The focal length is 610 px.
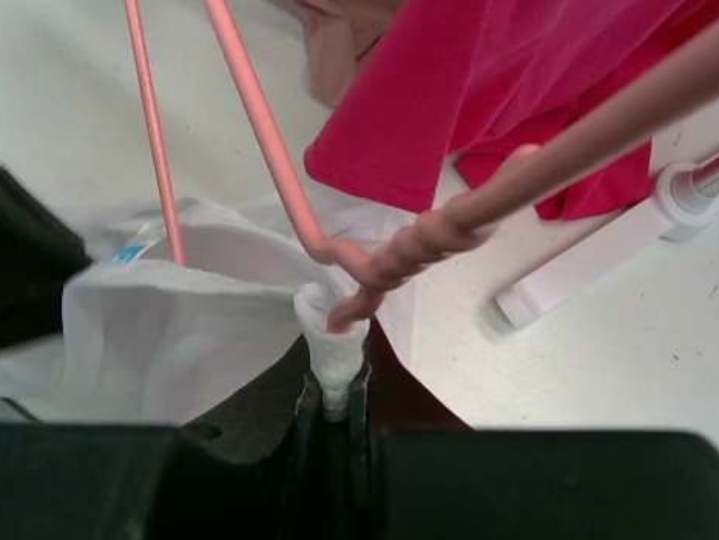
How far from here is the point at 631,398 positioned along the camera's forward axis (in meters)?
0.437

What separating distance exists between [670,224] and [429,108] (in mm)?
298

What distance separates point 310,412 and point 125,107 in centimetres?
39.3

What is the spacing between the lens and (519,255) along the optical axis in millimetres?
449

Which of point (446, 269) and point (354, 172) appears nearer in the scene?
point (354, 172)

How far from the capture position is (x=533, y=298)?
418 millimetres

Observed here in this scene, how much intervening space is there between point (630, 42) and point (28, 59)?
0.393 m

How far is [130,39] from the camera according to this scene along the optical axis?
1.422 ft

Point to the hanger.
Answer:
[249, 77]

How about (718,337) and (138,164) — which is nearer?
(138,164)

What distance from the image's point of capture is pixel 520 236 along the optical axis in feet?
1.485

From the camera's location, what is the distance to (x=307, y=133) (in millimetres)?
441

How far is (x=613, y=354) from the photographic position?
443mm

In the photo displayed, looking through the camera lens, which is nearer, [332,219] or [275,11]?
[332,219]

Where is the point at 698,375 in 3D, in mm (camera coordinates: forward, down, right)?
(452, 80, 257)

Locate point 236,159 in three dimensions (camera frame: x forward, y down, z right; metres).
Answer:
(0.426, -0.078, -0.086)

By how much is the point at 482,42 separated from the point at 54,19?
341 millimetres

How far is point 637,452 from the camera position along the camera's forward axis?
34 mm
